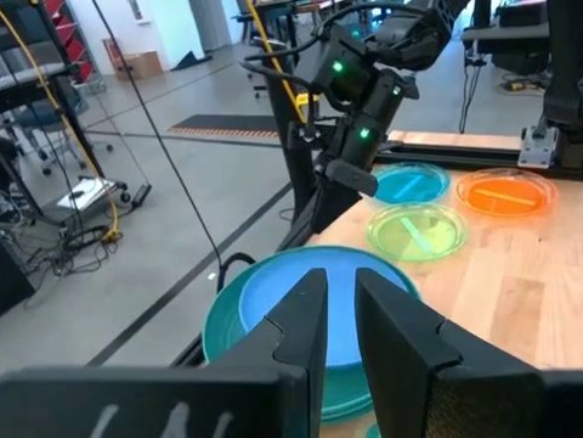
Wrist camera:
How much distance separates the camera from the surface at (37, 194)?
The camera depth at the surface at (37, 194) is 3.41 m.
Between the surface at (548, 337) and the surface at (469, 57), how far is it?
Measured in 3D, the distance from the surface at (469, 57) to the surface at (548, 337) is 1.14 m.
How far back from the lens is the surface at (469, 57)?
The camera sees the surface at (469, 57) at a depth of 1.30 m.
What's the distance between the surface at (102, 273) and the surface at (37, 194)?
The straight-line distance between the surface at (102, 273) and the surface at (37, 194) is 1.50 m.
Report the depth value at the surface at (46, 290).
The distance between the lens and the surface at (46, 290) is 2.41 m.
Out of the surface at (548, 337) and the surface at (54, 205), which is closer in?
The nearer to the camera, of the surface at (548, 337) and the surface at (54, 205), is the surface at (548, 337).
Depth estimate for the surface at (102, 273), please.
The surface at (102, 273) lies at roughly 2.45 m from the camera.
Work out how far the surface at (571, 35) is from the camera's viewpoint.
The surface at (571, 35) lies at roughly 0.55 m from the camera.
